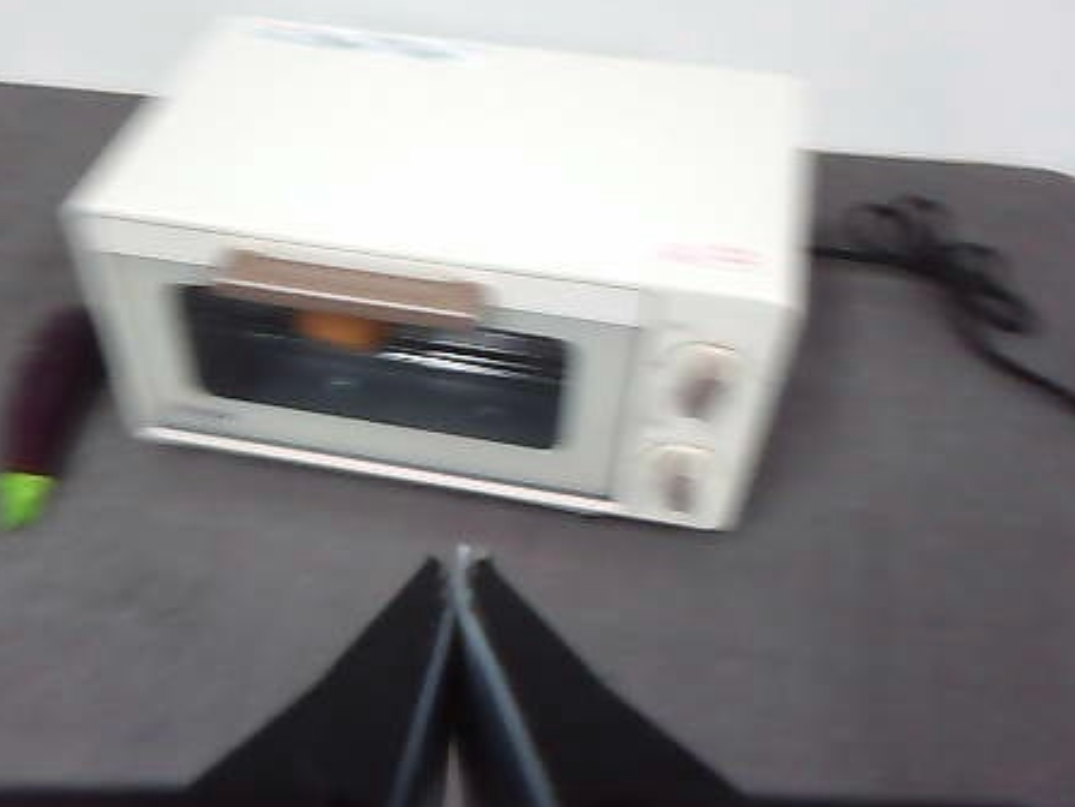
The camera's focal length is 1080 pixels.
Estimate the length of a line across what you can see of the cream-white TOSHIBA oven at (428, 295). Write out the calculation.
Physical span ≈ 26.3 cm
Edges: (406, 479), (460, 45)
Apparent span = √((460 - 406)² + (479 - 45)²) = 437 px
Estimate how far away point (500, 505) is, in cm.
66.9
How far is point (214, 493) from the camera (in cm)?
66.9
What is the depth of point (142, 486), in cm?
66.9
